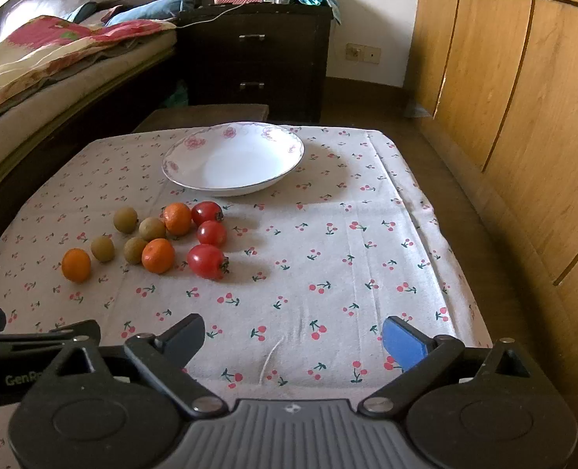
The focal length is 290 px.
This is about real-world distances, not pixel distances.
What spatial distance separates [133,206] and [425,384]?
14.33 inches

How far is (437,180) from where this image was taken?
91.5 centimetres

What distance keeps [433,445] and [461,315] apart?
236 mm

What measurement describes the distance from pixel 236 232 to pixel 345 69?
4.476 feet

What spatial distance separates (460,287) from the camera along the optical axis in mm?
253

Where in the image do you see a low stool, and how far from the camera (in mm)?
(204, 114), 574 mm

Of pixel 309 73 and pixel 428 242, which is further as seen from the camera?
pixel 309 73

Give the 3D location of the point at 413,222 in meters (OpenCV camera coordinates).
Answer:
(0.144, -0.015, 0.318)

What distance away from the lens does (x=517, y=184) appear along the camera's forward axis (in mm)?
577

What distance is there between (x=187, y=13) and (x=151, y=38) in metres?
0.22

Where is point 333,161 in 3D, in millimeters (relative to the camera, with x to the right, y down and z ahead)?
(64, -106, 411)

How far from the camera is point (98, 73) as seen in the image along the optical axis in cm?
49.1

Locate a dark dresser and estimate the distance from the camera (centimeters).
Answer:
[255,54], 94.3 centimeters

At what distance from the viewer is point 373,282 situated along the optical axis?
0.854 ft

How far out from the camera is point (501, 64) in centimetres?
56.0

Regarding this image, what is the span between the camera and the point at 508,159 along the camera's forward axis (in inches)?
24.02

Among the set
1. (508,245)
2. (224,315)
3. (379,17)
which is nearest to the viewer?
(224,315)

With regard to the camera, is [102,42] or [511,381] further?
[102,42]

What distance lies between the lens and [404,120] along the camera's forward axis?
4.229ft
